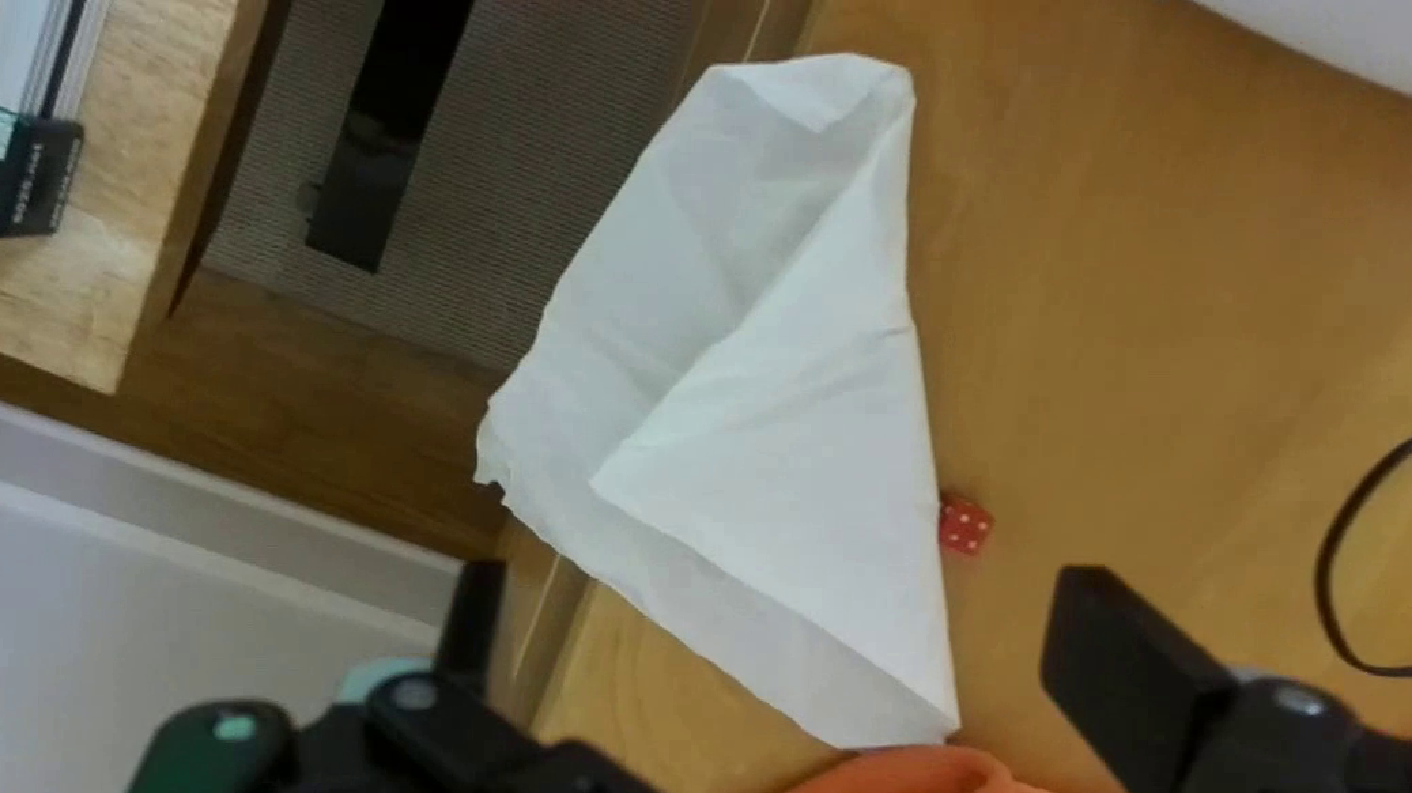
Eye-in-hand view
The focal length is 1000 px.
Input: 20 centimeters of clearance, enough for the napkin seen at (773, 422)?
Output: yes
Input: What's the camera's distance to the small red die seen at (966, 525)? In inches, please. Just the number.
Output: 13.2
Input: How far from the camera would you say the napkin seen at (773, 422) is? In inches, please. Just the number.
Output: 12.4
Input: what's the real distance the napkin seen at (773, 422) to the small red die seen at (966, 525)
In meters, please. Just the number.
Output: 0.079
